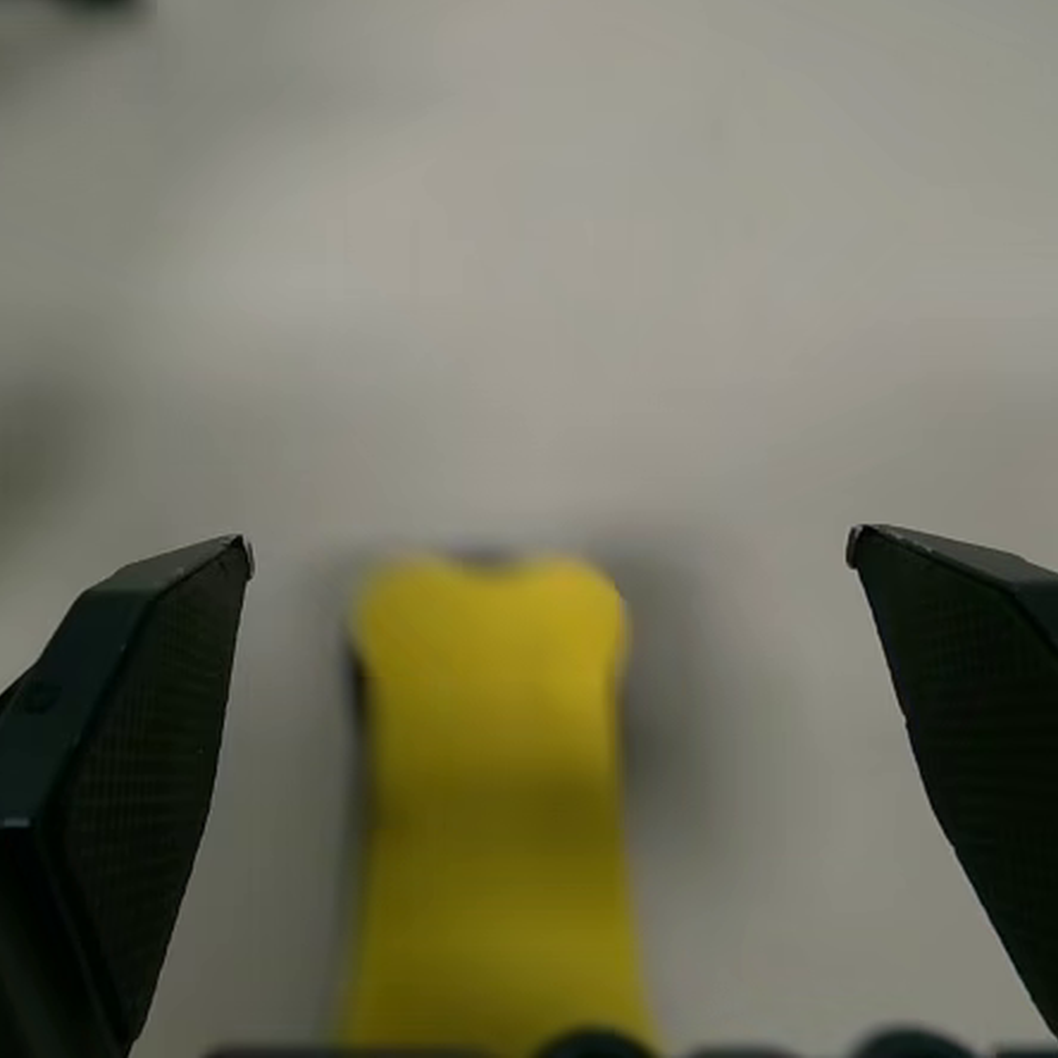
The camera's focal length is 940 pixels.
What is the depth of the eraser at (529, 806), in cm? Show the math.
Real span ≈ 3.4 cm
Endpoints: (361, 806), (620, 806)
Span in the image = 620 - 361 = 259 px
Depth = focal length * real span / span in the image = 940 * 3.4 / 259 = 12.3 cm
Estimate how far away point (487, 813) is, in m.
0.121
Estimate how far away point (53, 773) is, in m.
0.061
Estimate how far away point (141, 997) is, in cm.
7.1
